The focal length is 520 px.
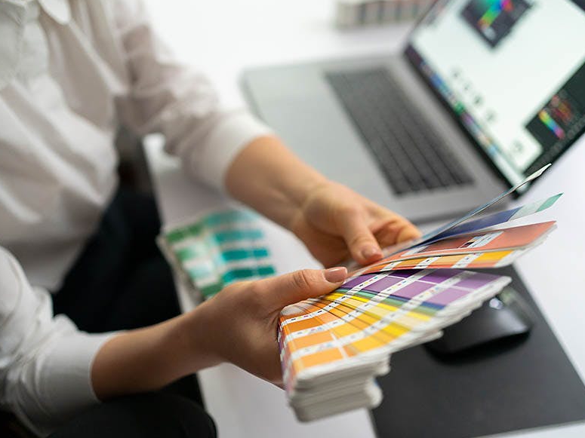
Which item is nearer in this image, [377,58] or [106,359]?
[106,359]

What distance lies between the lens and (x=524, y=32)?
80cm

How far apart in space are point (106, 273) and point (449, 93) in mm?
676

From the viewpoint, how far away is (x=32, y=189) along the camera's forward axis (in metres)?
0.69

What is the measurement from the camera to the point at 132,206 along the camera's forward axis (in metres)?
1.05

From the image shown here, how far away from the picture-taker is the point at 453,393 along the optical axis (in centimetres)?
60

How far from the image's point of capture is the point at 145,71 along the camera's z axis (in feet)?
2.79

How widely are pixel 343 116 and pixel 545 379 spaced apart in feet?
1.79

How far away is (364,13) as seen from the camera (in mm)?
1142

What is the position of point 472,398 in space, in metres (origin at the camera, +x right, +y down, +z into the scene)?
(0.21, 0.21, 0.60)

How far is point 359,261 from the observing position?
614 millimetres

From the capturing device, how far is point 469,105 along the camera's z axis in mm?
879

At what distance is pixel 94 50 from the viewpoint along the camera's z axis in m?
0.77

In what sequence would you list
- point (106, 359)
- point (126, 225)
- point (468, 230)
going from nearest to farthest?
point (468, 230) < point (106, 359) < point (126, 225)

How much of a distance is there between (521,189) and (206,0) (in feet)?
2.78

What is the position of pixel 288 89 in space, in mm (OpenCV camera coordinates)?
(-7, -249, 996)

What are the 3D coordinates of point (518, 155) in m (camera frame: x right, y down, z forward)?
(0.34, -0.09, 0.78)

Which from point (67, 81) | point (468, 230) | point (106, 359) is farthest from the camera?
point (67, 81)

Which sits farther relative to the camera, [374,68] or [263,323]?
[374,68]

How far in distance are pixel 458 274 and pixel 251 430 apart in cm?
31

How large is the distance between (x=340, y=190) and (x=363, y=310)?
1.02 feet

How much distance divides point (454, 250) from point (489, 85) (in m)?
0.51

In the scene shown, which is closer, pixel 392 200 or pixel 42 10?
pixel 42 10
